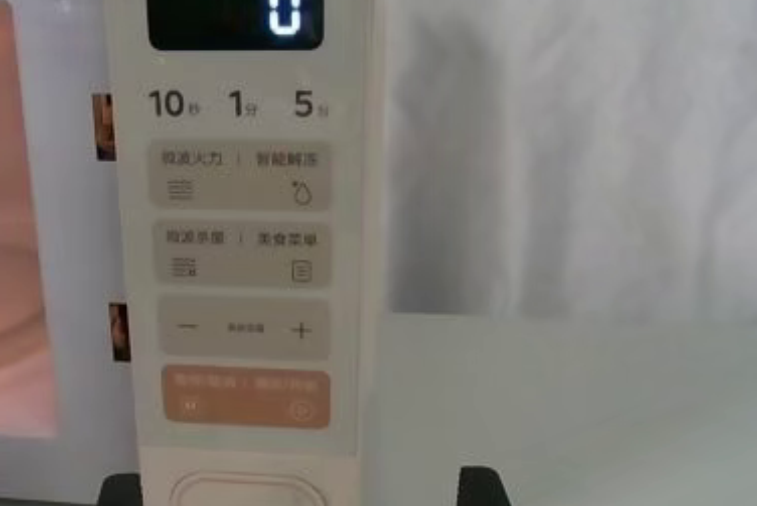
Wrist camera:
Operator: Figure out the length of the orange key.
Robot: 2.3 inches
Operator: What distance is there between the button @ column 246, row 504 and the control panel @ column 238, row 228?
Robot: 4.3 inches
